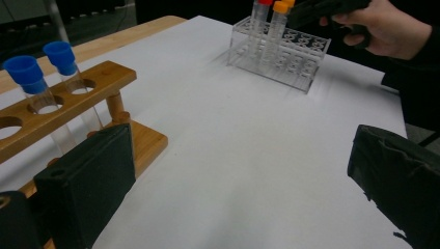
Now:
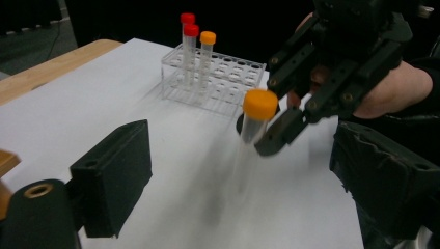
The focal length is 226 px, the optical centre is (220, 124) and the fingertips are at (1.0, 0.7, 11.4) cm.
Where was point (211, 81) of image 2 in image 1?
[276, 50]
